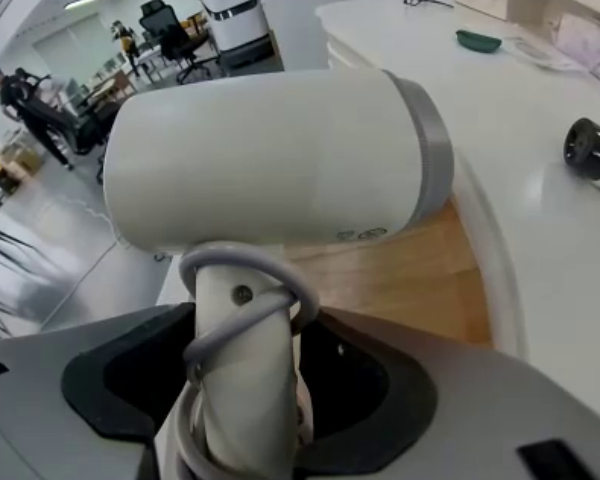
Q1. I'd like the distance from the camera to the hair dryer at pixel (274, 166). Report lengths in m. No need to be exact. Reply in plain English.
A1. 0.07 m, roughly.

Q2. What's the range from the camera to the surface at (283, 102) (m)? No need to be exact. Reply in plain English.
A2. 0.07 m.

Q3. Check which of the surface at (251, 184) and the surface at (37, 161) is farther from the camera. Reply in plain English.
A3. The surface at (37, 161) is farther.

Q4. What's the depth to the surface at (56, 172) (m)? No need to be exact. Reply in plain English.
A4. Its depth is about 1.89 m.

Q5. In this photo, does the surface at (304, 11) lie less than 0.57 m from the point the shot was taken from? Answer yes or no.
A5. No

